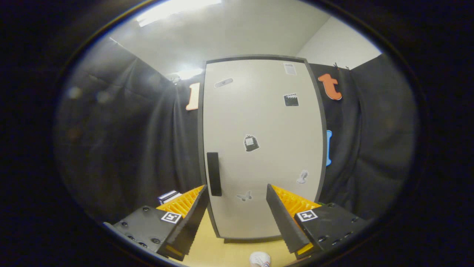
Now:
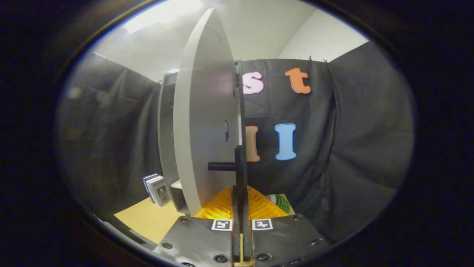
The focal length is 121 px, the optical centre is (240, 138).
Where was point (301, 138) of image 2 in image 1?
[336, 144]
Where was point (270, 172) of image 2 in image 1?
hidden
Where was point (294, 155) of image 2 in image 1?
[329, 161]
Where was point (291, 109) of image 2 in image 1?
[327, 115]
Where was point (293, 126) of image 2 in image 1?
[330, 133]
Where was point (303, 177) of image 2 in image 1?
[335, 182]
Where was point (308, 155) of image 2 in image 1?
[342, 160]
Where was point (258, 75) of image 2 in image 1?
hidden
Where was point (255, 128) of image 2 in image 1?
hidden
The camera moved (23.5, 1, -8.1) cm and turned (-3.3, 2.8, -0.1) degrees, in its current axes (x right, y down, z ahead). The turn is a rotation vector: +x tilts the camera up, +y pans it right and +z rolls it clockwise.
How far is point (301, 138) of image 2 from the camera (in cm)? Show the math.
Match in image 1: (336, 144)
Lens distortion: too large to triangulate
Depth ≈ 83.3 cm
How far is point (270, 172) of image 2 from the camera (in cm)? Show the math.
Match in image 1: hidden, so can't triangulate
Depth ≈ 92.6 cm
